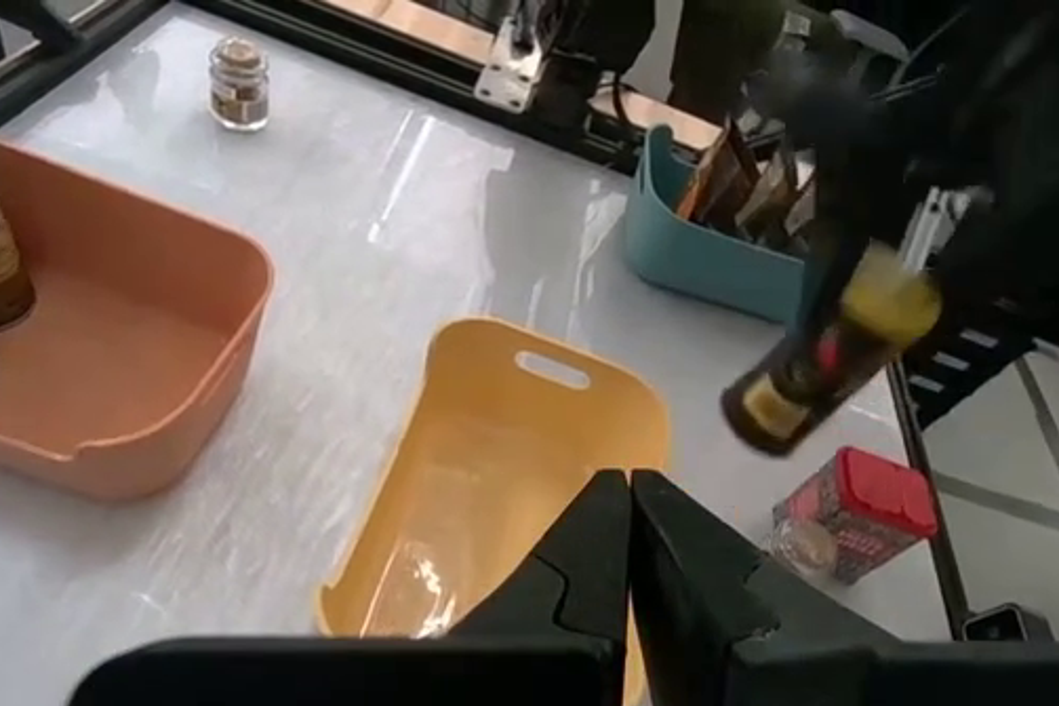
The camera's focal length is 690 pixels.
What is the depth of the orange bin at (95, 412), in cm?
35.0
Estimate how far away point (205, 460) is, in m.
0.369
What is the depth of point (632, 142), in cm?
69.6
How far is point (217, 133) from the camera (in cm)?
52.6
